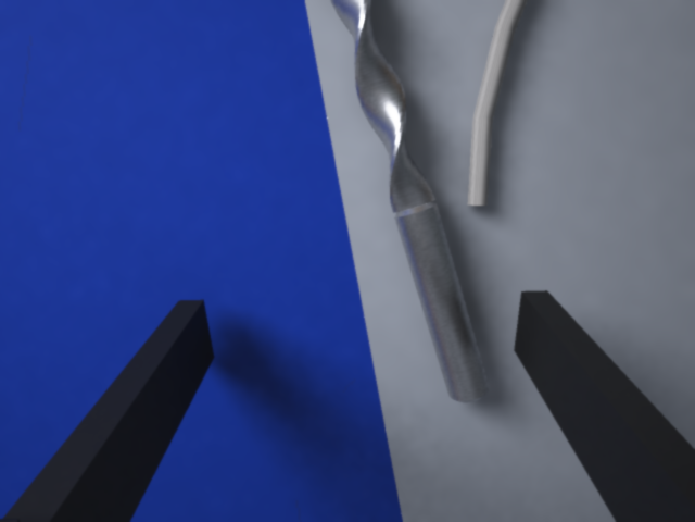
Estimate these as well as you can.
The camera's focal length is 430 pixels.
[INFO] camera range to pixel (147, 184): 4.8 inches.
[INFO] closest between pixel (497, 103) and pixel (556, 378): Pixel (556, 378).
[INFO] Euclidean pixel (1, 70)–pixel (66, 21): 0.9 inches.
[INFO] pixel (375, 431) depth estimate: 5.4 inches.
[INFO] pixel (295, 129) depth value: 4.9 inches.
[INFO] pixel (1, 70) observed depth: 4.5 inches.
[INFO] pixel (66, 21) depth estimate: 4.5 inches.
